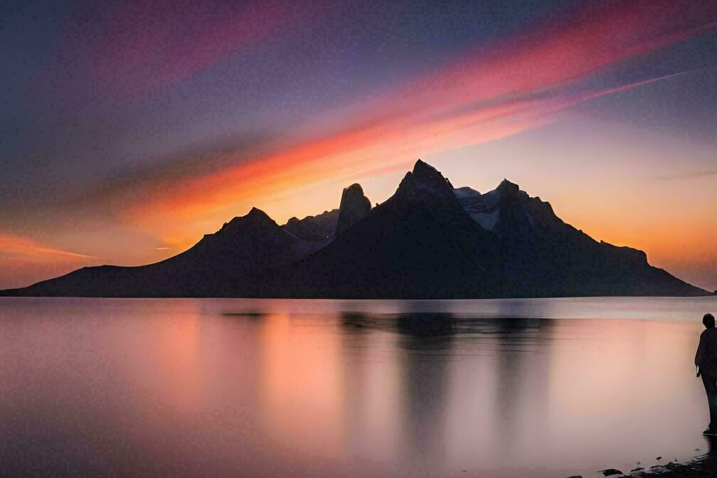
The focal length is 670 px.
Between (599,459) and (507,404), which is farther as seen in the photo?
(507,404)

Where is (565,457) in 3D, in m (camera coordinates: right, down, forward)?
(7.13, 7.59, 23.82)

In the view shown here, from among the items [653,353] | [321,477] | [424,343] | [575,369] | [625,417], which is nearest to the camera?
[321,477]

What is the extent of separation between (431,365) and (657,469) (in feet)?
118

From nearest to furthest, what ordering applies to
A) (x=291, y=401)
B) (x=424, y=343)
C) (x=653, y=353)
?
(x=291, y=401), (x=653, y=353), (x=424, y=343)

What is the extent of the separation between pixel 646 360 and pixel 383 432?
1596 inches

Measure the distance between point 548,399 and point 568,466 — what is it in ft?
52.9

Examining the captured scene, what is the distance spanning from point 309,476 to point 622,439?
12842mm

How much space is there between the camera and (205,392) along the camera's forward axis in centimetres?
4305

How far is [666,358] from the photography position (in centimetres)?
6293

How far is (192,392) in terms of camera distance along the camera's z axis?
42.9m

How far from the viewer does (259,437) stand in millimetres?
27929

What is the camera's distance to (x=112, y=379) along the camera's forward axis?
162 feet

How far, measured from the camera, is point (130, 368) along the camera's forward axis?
188ft

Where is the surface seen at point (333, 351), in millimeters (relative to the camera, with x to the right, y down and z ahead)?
(-2835, 12229, 72513)

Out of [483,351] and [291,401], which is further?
[483,351]

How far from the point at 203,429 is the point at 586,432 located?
54.6 ft

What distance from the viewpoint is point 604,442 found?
26.3 metres

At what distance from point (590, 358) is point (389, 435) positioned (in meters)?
39.4

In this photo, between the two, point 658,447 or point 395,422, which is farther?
point 395,422

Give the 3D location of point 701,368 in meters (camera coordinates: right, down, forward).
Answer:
(11.15, 4.25, 22.73)

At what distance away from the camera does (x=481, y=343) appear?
264 feet

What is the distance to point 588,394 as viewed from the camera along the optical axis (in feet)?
131
